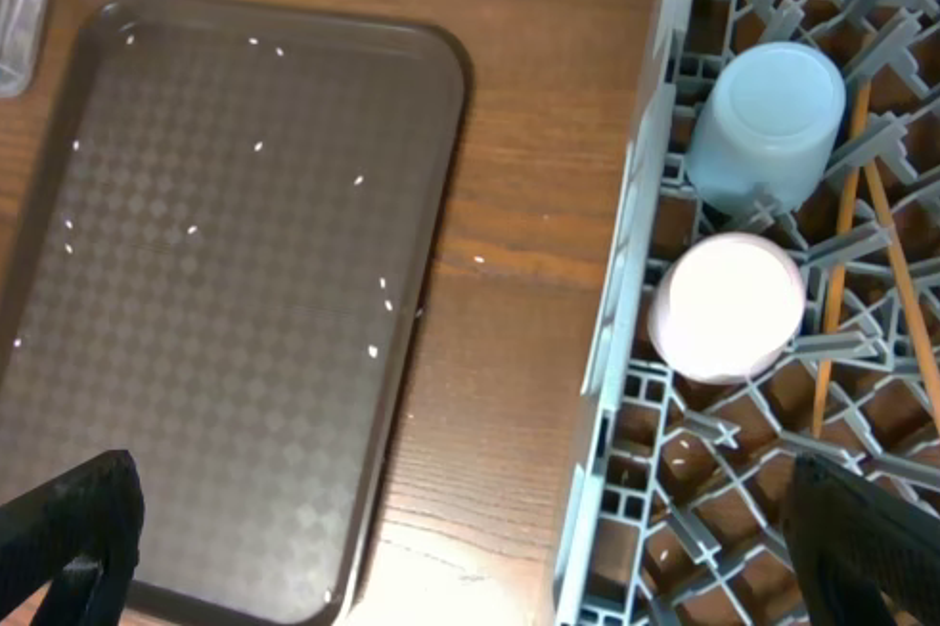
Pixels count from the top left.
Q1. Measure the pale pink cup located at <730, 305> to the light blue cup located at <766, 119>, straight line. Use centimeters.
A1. Just about 8.7 cm.

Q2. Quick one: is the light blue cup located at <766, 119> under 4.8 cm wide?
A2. no

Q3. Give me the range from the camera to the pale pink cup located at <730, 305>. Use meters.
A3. It's about 0.274 m away.

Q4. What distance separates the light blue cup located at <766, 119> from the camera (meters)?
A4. Close to 0.282 m.

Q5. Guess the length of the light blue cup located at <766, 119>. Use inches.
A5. Roughly 3.6 in at its longest.

